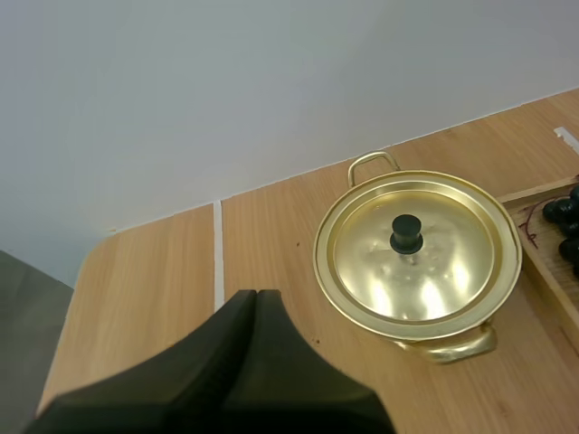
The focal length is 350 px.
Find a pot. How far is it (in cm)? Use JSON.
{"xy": [419, 255], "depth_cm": 29.3}
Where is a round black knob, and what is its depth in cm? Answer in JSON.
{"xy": [407, 240], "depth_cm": 28.5}
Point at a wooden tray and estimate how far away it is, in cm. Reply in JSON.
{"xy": [549, 271], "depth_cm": 32.1}
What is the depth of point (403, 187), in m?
0.35
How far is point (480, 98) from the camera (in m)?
0.45
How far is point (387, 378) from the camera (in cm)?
31.2
